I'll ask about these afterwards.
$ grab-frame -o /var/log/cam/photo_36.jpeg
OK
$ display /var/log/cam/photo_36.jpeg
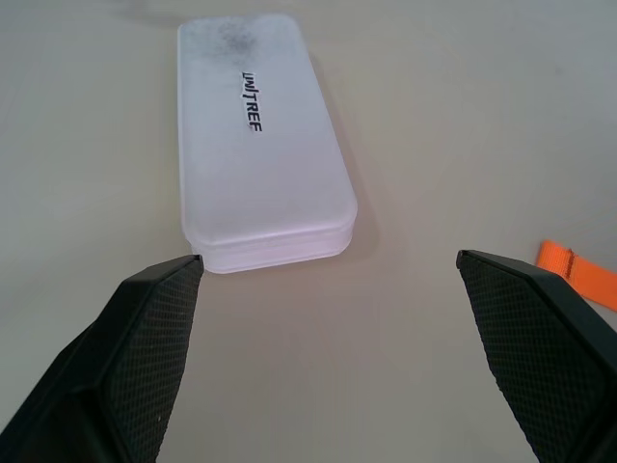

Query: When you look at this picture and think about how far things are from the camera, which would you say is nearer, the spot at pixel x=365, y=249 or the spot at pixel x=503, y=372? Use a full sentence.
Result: Of the spot at pixel x=503, y=372 and the spot at pixel x=365, y=249, the one nearer the lens is the spot at pixel x=503, y=372.
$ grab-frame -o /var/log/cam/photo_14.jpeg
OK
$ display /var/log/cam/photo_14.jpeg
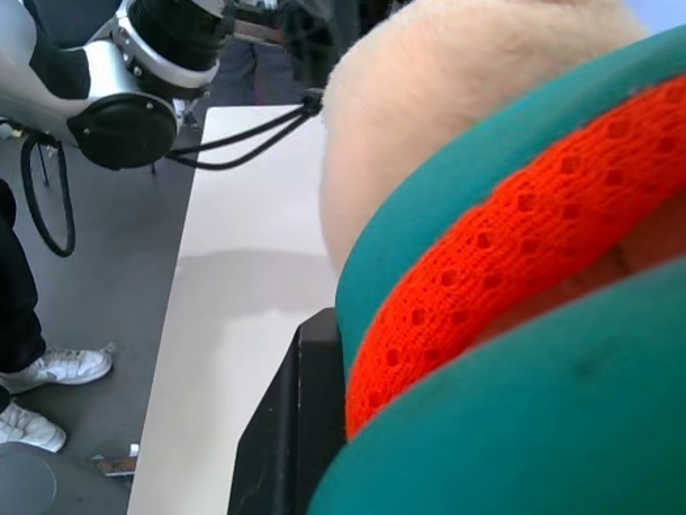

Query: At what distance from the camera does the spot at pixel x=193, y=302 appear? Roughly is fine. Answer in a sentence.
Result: The distance between the camera and the spot at pixel x=193, y=302 comes out to 39 cm.
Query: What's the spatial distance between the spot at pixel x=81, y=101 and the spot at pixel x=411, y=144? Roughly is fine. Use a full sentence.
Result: Between the spot at pixel x=81, y=101 and the spot at pixel x=411, y=144, the distance is 29 cm.
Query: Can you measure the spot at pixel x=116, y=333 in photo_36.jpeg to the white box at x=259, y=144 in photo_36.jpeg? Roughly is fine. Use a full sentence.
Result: Between the spot at pixel x=116, y=333 in photo_36.jpeg and the white box at x=259, y=144 in photo_36.jpeg, the distance is 13 cm.
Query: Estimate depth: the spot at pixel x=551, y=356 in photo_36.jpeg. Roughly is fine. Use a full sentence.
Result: The z-distance from the camera to the spot at pixel x=551, y=356 in photo_36.jpeg is 6 cm.
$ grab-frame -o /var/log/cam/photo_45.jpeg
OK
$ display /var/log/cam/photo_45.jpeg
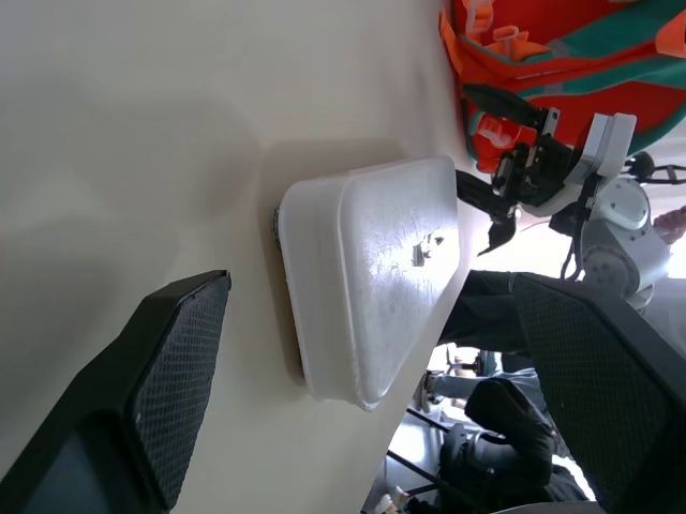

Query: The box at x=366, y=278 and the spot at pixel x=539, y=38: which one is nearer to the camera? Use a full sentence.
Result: Between the box at x=366, y=278 and the spot at pixel x=539, y=38, the one that comes first in depth is the box at x=366, y=278.
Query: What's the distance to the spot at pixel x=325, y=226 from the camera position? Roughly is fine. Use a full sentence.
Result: The spot at pixel x=325, y=226 is at a depth of 14 cm.
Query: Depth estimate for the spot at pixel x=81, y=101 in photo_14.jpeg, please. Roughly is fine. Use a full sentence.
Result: The spot at pixel x=81, y=101 in photo_14.jpeg sits 31 cm from the camera.
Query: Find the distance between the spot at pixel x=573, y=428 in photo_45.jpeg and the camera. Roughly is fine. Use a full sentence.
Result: The spot at pixel x=573, y=428 in photo_45.jpeg lies at roughly 8 cm from the camera.
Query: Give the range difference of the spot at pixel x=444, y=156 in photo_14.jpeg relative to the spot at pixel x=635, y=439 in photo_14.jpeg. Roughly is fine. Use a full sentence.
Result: The spot at pixel x=444, y=156 in photo_14.jpeg is more remote from the camera than the spot at pixel x=635, y=439 in photo_14.jpeg by 2 cm.
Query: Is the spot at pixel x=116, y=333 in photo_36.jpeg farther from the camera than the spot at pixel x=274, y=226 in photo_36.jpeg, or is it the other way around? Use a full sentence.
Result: Seen from the camera, of the spot at pixel x=116, y=333 in photo_36.jpeg and the spot at pixel x=274, y=226 in photo_36.jpeg the further one is the spot at pixel x=274, y=226 in photo_36.jpeg.
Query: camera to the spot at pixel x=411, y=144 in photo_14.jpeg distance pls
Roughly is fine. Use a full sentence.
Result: The spot at pixel x=411, y=144 in photo_14.jpeg appears at a camera distance of 9 cm.
